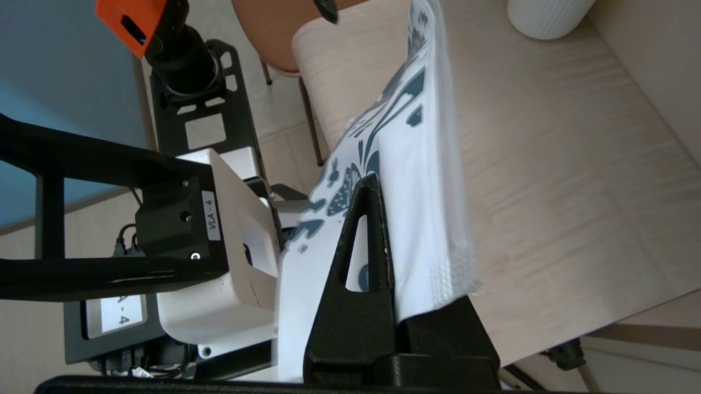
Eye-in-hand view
Question: What's the distance from my viewpoint to the spot at [253, 235] (centimetres)?
Answer: 45.0cm

Question: Camera-to-spot at [335, 57] range (centimetres)?
Answer: 46.2cm

Question: From where this photo was taken, how far away is the spot at [549, 369] (centimetres)?
Answer: 107.8cm

Question: how far away is the spot at [489, 165] from the camera in this shot
Measure in centimetres.
Answer: 39.6cm

Question: The spot at [59, 225] vs the spot at [291, 163]: is the first one nearer the camera? (yes/no)
Answer: yes

Question: What depth does the camera see the spot at [677, 287] at (centimetres)?
Answer: 34.1cm

